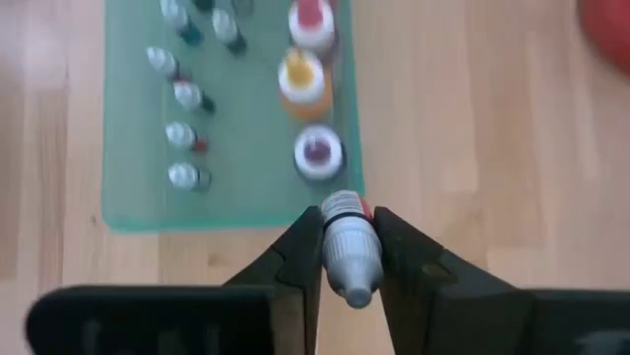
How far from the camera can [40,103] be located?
1.018ft

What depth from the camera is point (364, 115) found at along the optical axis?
278 mm

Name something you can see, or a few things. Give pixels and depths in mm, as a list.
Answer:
- small food coloring bottle (346,245): 83 mm

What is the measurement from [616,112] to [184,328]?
34.8cm

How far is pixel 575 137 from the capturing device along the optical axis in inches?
10.16

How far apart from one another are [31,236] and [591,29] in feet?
1.703

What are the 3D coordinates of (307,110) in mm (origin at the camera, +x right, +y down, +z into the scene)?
(-3, -43, 206)

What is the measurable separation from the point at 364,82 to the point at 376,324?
8.00 inches

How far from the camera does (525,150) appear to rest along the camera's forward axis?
0.261 metres

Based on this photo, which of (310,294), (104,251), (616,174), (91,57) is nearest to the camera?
(310,294)

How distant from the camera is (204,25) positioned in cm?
30.3

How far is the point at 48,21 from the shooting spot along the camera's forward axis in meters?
0.320

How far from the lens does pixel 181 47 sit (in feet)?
0.995

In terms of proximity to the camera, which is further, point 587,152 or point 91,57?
point 91,57

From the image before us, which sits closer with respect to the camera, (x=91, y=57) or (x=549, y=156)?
(x=549, y=156)

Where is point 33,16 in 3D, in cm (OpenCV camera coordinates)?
(-28.1, -16.3, 32.2)

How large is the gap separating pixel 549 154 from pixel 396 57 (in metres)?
0.149

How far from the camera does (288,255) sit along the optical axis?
73mm
